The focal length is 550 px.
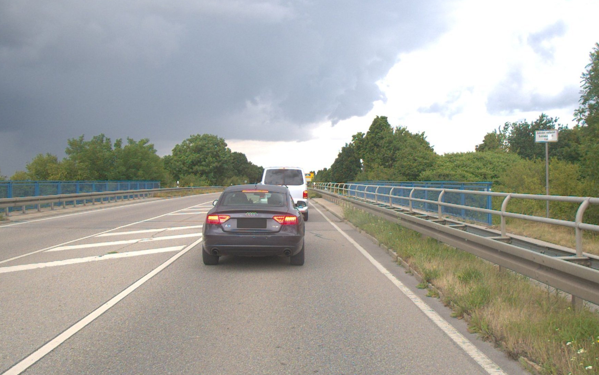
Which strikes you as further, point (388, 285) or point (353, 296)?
point (388, 285)

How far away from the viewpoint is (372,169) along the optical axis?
52.9 metres

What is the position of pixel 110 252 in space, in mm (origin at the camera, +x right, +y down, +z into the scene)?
(-3906, 1270, 11494)

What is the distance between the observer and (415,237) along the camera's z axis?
11.7 m

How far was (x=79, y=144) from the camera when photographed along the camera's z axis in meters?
44.5

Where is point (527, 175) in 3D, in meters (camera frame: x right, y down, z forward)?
(8.93, -0.45, 21.63)

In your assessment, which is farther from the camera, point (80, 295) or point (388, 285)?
point (388, 285)

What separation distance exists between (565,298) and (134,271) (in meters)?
6.43

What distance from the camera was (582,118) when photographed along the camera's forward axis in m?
14.8

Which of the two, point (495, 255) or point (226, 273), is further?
point (226, 273)

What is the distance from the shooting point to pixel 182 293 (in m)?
7.49

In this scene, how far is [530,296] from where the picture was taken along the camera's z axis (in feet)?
19.9

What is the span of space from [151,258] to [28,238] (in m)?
5.39

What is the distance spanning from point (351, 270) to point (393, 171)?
40.9m

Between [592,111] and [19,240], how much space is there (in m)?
14.8

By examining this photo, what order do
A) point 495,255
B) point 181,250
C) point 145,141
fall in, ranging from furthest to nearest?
point 145,141 → point 181,250 → point 495,255

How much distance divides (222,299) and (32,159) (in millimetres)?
42376

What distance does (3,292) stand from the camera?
292 inches

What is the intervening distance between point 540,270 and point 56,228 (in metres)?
14.7

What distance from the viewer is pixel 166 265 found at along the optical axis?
32.2 ft

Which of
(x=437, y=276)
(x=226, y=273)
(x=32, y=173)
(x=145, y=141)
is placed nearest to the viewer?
(x=437, y=276)

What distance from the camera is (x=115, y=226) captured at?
17377mm

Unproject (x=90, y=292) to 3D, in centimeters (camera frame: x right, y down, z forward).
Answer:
(-282, 134, 749)
